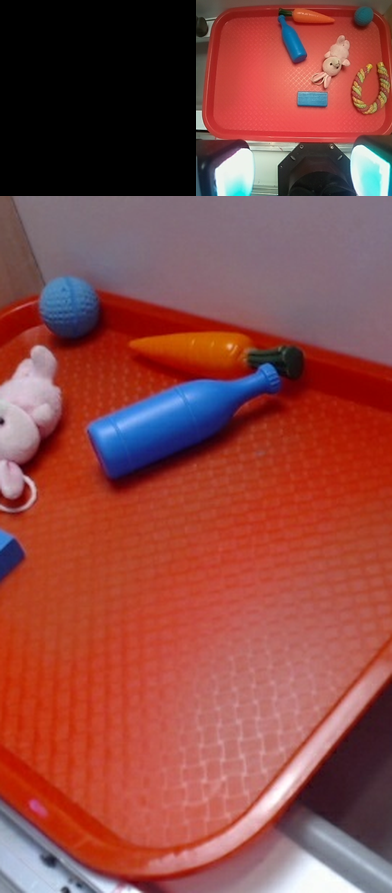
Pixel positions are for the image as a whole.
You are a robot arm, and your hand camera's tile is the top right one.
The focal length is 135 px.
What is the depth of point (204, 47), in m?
0.32
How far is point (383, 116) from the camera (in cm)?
28.2
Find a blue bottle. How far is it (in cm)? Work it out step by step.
Pixel: (293, 40)
Edges: (279, 16), (301, 61)
Size in pixels = sqrt((301 - 279)^2 + (61 - 16)^2) = 50 px
Actual size: about 11.3 cm
Distance = focal length * actual size / size in pixels = 135 * 11.3 / 50 = 30.5 cm
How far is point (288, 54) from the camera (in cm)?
30.3
